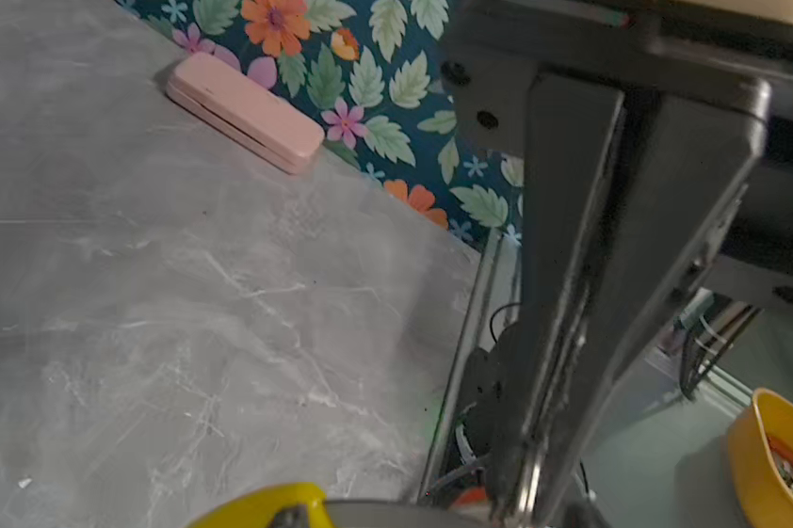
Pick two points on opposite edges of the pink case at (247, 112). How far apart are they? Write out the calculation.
Actual size ≈ 16.4 cm
Endpoints: (177, 67), (314, 155)
Size in pixels = √((314 - 177)² + (155 - 67)²) = 163 px
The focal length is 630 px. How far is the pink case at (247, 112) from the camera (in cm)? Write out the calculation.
Distance from the camera = focal length · actual size / size in pixels = 630 · 16.4 / 163 = 63.4 cm
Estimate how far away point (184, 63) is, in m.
0.668
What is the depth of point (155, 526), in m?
0.381
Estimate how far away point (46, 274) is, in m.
0.455
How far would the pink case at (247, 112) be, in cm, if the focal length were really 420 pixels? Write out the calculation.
Distance from the camera = focal length · actual size / size in pixels = 420 · 16.4 / 163 = 42.3 cm
